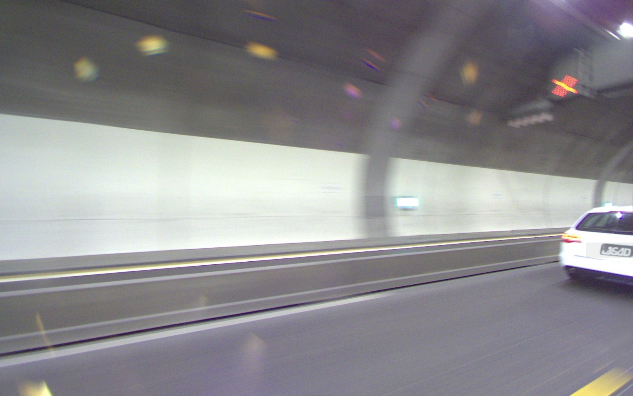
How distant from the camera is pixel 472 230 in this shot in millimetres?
15063

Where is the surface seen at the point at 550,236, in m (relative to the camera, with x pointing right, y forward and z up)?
(3.59, 5.03, -0.54)

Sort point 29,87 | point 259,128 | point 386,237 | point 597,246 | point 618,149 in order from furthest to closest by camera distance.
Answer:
point 618,149 → point 386,237 → point 259,128 → point 29,87 → point 597,246

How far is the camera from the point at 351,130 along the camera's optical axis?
11.0 m

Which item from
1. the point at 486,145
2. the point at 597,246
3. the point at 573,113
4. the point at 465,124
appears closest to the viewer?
the point at 597,246

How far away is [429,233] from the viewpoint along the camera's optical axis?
1352cm

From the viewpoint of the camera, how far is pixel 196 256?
7.47 m

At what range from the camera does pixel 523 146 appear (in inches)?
631

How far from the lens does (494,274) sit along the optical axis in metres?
6.74

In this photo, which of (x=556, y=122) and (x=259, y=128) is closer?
(x=259, y=128)

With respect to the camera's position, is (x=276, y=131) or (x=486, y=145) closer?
(x=276, y=131)

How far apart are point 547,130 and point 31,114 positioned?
19.7 m

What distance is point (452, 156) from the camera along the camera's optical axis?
46.0 feet

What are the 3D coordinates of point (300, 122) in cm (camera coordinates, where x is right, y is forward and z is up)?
(-57, 1004, 231)

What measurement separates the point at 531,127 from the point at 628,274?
1337 cm

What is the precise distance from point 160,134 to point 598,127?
21765 mm

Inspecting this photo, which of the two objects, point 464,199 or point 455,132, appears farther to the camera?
point 464,199

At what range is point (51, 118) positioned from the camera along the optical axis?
717 centimetres

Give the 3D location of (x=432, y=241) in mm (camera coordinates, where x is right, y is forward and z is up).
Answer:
(4061, 11573, -1400)

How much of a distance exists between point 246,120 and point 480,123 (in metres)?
10.0

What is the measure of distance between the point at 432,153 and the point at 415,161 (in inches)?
36.1

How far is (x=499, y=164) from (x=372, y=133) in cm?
830

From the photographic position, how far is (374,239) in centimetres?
1147
